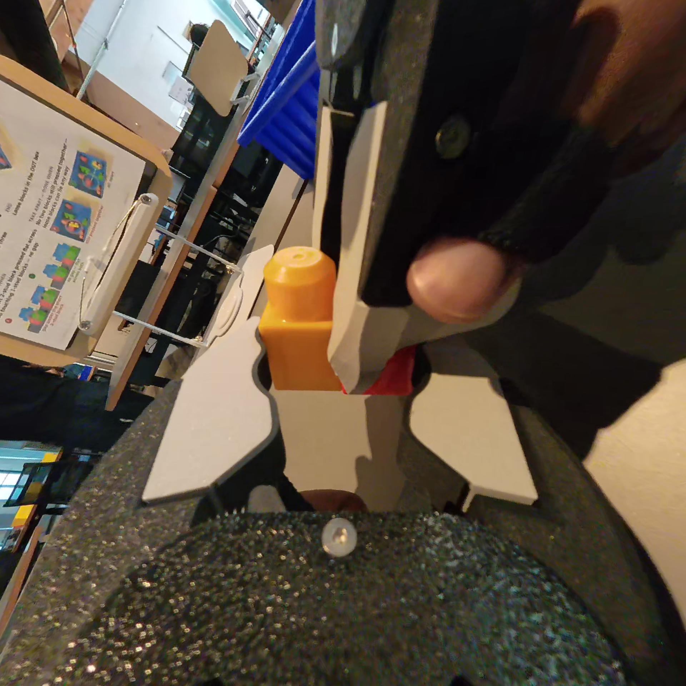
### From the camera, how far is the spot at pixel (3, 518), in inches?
171.1 in

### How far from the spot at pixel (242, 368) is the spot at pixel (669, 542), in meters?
0.139 m

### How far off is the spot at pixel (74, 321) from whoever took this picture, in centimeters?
39.6 cm

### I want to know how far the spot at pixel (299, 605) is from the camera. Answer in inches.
1.6 in

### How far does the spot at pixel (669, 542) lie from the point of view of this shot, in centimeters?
8.6 cm

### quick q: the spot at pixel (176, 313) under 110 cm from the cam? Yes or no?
No

